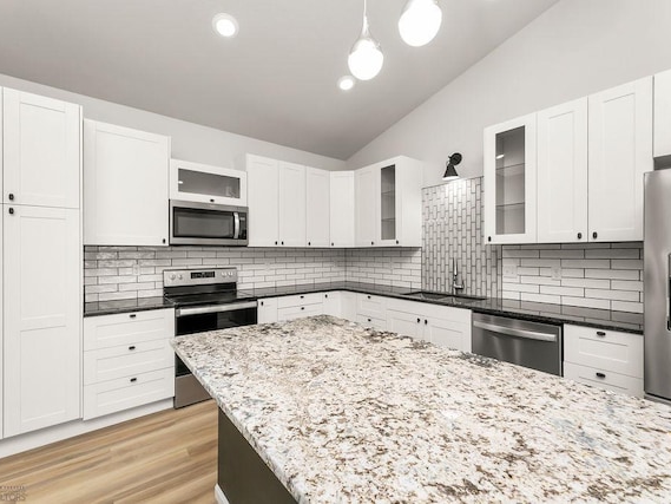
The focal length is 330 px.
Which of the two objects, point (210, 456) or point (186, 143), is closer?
point (210, 456)

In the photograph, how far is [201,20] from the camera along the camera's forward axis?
94.8 inches

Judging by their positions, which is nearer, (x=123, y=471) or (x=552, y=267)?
(x=123, y=471)

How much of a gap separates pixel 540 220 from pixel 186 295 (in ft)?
10.6

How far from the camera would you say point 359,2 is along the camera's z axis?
2490mm

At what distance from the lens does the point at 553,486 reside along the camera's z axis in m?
0.58

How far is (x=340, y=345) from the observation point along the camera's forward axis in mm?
1457

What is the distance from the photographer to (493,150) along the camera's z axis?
2.84 m

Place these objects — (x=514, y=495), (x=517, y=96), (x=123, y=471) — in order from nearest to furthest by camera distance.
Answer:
(x=514, y=495) → (x=123, y=471) → (x=517, y=96)

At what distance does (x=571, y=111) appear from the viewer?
2371mm

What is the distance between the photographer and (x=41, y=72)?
251 centimetres

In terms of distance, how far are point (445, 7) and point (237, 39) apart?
1.67 meters

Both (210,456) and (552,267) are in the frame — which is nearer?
(210,456)

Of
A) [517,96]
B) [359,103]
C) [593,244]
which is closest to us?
[593,244]

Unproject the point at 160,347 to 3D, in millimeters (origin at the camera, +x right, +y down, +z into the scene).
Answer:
(-1446, 792, 2736)

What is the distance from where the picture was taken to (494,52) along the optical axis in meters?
3.16

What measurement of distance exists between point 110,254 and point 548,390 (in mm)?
3314

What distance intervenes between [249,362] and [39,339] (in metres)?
1.96

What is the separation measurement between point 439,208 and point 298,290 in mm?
1791

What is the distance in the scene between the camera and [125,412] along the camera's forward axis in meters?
2.61

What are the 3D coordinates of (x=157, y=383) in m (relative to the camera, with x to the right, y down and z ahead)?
(-1.47, 1.08, 2.73)

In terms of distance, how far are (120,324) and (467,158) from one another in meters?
3.46

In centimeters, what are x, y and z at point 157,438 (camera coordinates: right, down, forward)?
(-128, 134, 237)
